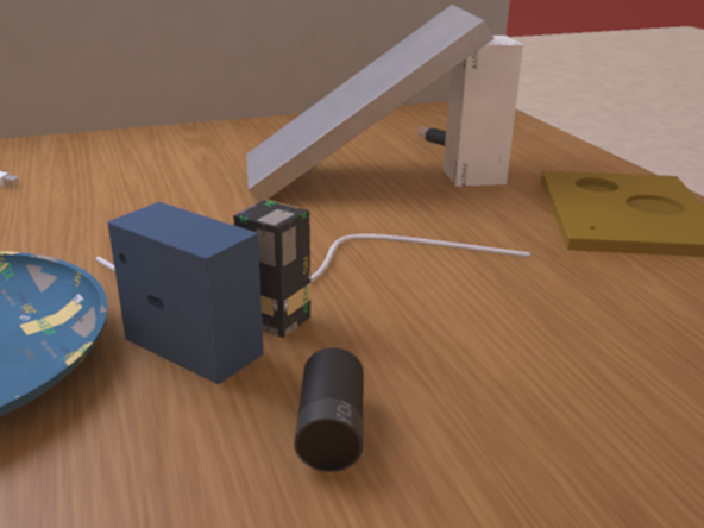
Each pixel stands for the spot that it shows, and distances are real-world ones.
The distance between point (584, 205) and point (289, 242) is 31.6cm.
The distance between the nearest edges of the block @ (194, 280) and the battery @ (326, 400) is 4.6cm.
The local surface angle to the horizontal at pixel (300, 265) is 90 degrees.
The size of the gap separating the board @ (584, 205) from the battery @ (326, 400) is 25.7cm.
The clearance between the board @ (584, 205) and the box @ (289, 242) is 22.6cm.
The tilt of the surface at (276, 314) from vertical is 0 degrees.
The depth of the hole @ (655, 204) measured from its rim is 0.4cm.
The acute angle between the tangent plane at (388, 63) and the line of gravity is 55 degrees.
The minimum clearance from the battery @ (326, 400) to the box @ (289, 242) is 6.2cm.
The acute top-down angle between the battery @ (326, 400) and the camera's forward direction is 1 degree.
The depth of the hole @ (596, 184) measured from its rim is 0.8cm.
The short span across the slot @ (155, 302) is 0.7cm.
